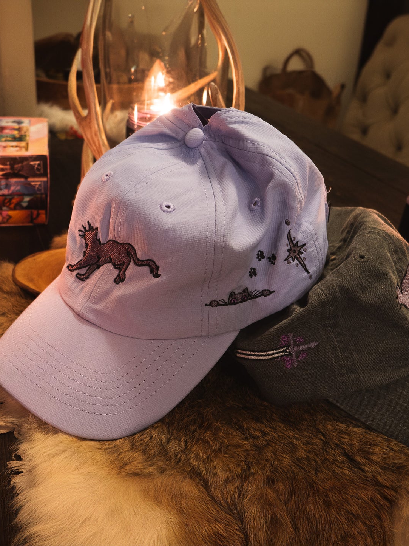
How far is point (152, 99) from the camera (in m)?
0.646
